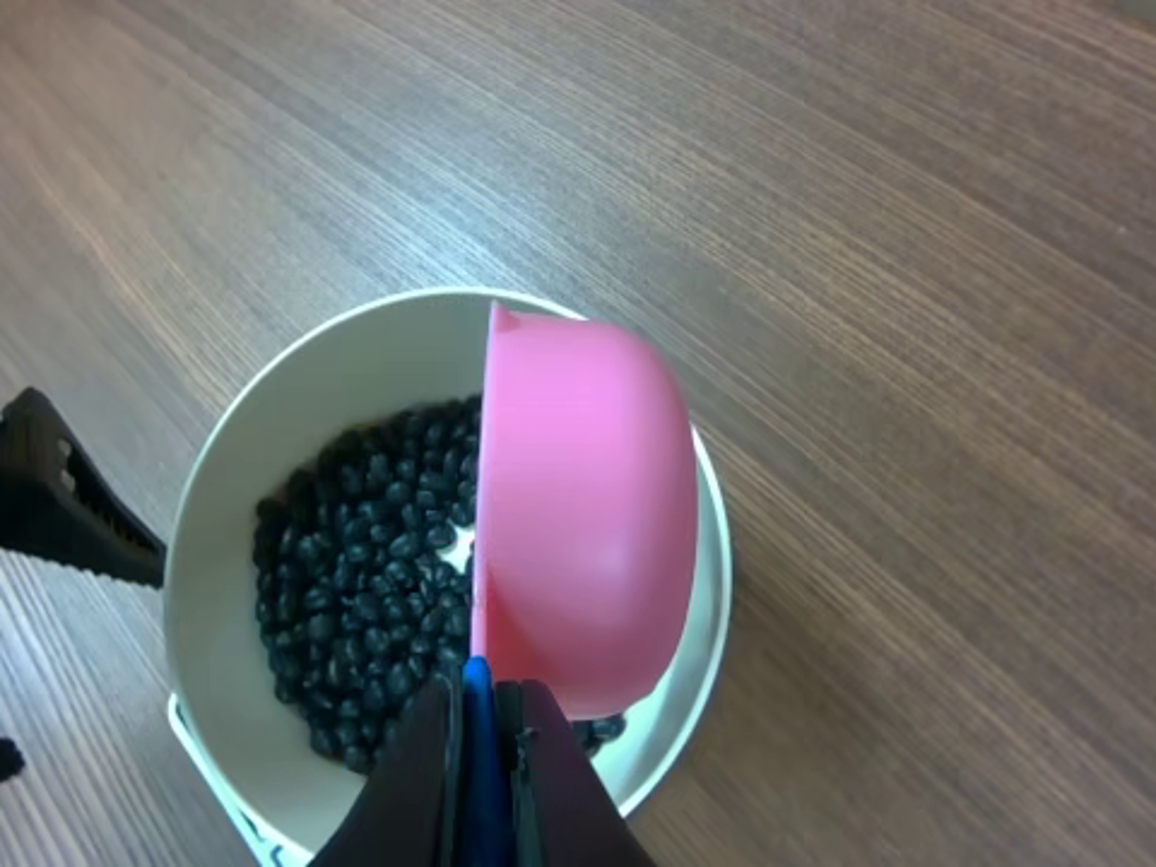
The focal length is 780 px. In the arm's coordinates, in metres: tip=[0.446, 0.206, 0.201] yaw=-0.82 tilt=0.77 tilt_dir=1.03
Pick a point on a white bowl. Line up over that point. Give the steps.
White bowl: pixel (391, 357)
Where the gripper would land: (486, 718)
Error right in the picture ≈ -0.069 m
Error up in the picture ≈ 0.105 m
Picture right, in the arm's axes = (cos(yaw), sin(yaw)) = (cos(-0.82), sin(-0.82)) = (0.682, -0.731)
Picture up, in the arm's axes = (-sin(yaw), cos(yaw)) = (0.731, 0.682)
Move = error right × picture right + error up × picture up = -0.069 × (0.682, -0.731) + 0.105 × (0.731, 0.682) = (0.030, 0.122) m
Target = tip + move = (0.446, 0.206) + (0.030, 0.122) = (0.476, 0.328) m
Length of the move = √(0.030² + 0.122²) = 0.126 m
Lined up to begin with (within 0.02 m)? 0.126 ≥ 0.02, so no
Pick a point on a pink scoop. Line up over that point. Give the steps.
Pink scoop: pixel (588, 490)
Where the gripper would land: (486, 718)
Error right in the picture ≈ 0.010 m
Error up in the picture ≈ 0.033 m
Picture right, in the arm's axes = (cos(yaw), sin(yaw)) = (cos(-0.82), sin(-0.82)) = (0.682, -0.731)
Picture up, in the arm's axes = (-sin(yaw), cos(yaw)) = (0.731, 0.682)
Move = error right × picture right + error up × picture up = 0.010 × (0.682, -0.731) + 0.033 × (0.731, 0.682) = (0.031, 0.015) m
Target = tip + move = (0.446, 0.206) + (0.031, 0.015) = (0.477, 0.221) m
Length of the move = √(0.031² + 0.015²) = 0.034 m
Lined up to begin with (within 0.02 m)? 0.034 ≥ 0.02, so no
